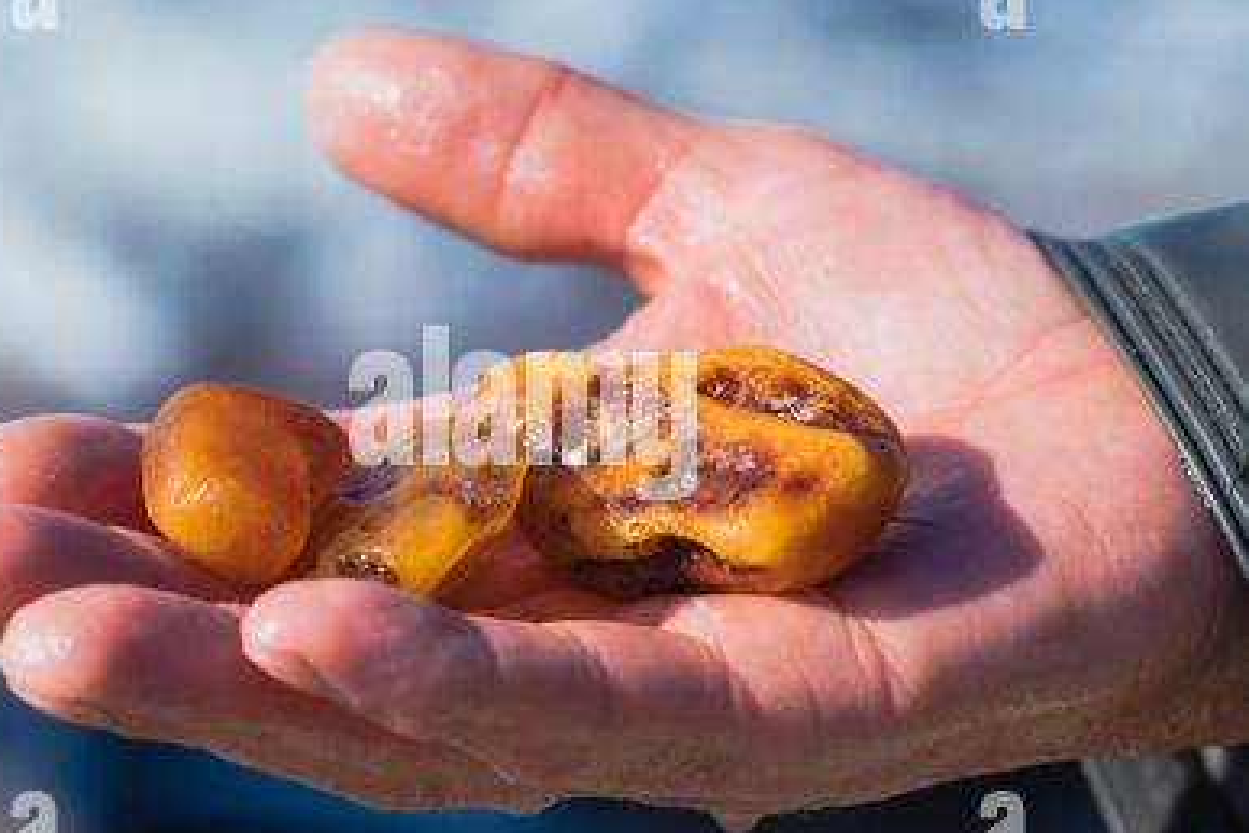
In this photo, of the spot at (647,237) and the elongated amber piece near (414,521), the one closer to the camera is the elongated amber piece near (414,521).
The estimated distance from the elongated amber piece near (414,521) to the large amber piece near (737,482) is 47 mm.
The spot at (437,657) sits 348 mm from the camera.
Relative to the camera, the large amber piece near (737,482) sits at a depth of 403 mm.
The camera sees the small round amber piece near (240,479) at a depth of 395 mm.
